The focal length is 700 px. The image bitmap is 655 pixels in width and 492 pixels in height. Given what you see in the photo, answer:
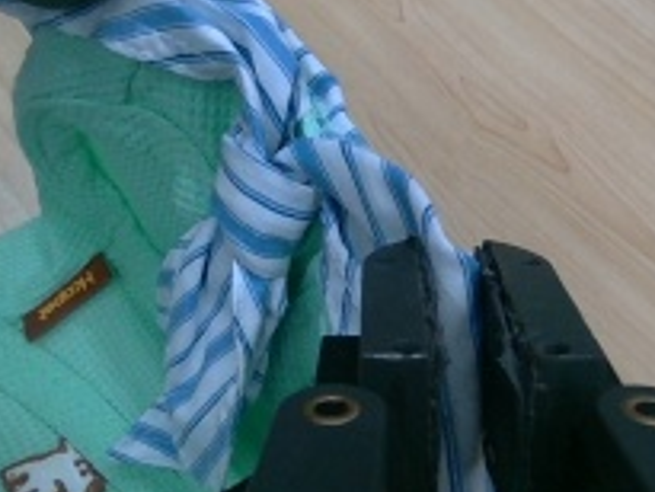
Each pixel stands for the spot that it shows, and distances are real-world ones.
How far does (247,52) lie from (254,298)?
3.8 cm

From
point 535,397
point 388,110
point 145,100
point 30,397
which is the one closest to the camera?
point 535,397

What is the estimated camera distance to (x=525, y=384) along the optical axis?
0.243ft

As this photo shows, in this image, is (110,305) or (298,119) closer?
(298,119)

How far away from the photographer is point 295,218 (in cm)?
10.4

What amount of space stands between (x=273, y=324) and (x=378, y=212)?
3.2 cm

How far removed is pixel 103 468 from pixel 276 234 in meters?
0.123

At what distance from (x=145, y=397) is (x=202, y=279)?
0.101 meters

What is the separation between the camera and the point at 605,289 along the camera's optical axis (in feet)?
0.809

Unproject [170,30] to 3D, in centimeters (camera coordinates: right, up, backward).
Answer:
(-2.3, 3.2, -10.7)

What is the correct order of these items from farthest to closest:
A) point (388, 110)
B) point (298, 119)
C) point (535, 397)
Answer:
point (388, 110) > point (298, 119) > point (535, 397)

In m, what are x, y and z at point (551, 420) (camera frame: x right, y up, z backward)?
(0.024, -0.019, -0.072)

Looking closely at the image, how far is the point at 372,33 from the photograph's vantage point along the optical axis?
0.969 feet

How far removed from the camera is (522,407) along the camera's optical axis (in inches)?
2.89

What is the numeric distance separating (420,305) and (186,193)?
0.066 meters

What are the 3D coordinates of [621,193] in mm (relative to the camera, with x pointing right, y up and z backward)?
(119, 21, -270)

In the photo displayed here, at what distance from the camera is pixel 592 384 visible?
0.072m

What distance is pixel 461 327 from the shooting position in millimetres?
92

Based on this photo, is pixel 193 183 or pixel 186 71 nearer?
pixel 186 71

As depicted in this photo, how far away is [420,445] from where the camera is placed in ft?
0.243

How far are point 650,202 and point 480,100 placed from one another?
8.1 cm

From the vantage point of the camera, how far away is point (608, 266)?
25.2 centimetres

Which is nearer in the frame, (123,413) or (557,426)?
(557,426)
